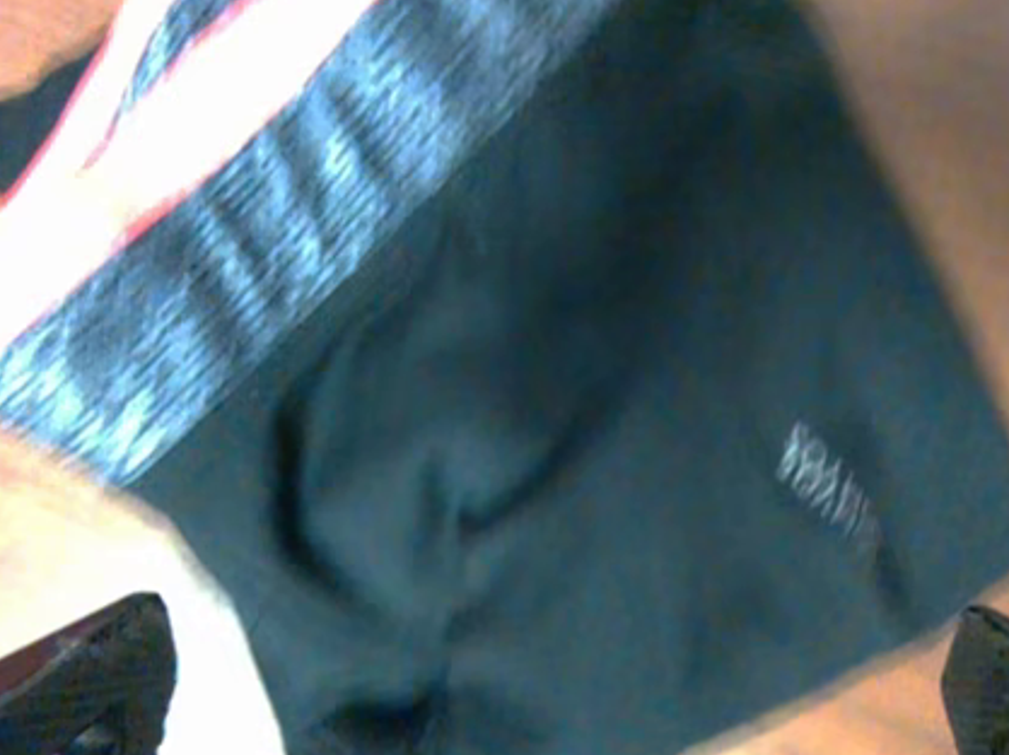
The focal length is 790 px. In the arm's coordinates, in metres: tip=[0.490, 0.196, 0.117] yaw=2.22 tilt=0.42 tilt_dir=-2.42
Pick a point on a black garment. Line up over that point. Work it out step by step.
Black garment: pixel (527, 524)
Going straight down, the gripper lands at: (576, 500)
Error right in the image ≈ -0.014 m
Error up in the image ≈ -0.007 m
Image right, in the arm's axes = (cos(yaw), sin(yaw)) = (cos(2.22), sin(2.22)) = (-0.605, 0.797)
Image up, in the arm's axes = (-sin(yaw), cos(yaw)) = (-0.797, -0.605)
Move = error right × image right + error up × image up = -0.014 × (-0.605, 0.797) + (-0.007) × (-0.797, -0.605) = (0.014, -0.007) m
Goal = tip + move = (0.490, 0.196) + (0.014, -0.007) = (0.504, 0.189) m
Distance to move = √(0.014² + (-0.007)²) = 0.016 m
Lined up before moving (within 0.02 m)? 0.016 < 0.02, so yes
